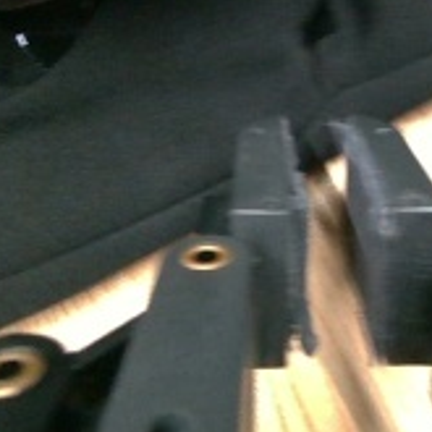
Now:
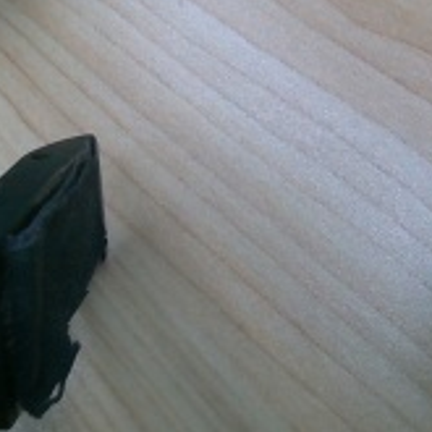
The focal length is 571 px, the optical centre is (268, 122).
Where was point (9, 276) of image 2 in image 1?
on the gripper
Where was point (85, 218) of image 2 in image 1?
on the gripper
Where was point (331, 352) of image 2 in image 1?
out of view
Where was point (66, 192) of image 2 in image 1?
on the gripper
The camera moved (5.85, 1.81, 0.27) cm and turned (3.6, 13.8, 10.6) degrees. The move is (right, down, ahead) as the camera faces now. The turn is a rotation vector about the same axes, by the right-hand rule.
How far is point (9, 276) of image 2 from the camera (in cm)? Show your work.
In image 1: it moves with the camera, so can't triangulate
Estimated depth ≈ 6.0 cm
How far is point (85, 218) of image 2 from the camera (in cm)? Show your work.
In image 1: it moves with the camera, so can't triangulate
Estimated depth ≈ 8.0 cm
